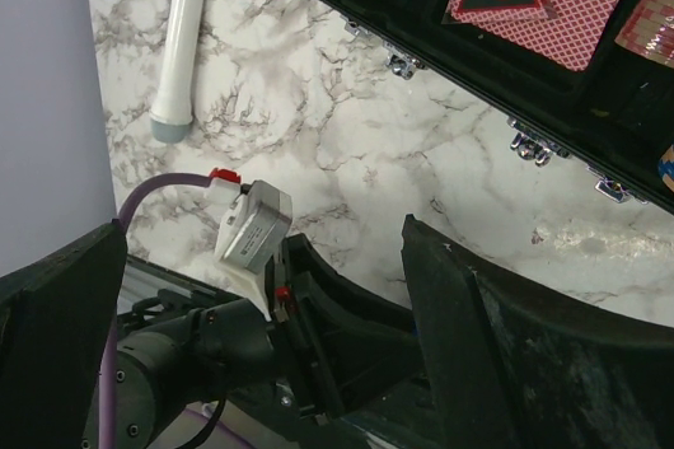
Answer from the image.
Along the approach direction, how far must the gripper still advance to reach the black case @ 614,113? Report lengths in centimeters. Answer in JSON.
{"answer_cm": 9.0}
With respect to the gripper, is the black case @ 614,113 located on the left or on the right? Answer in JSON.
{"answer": "right"}
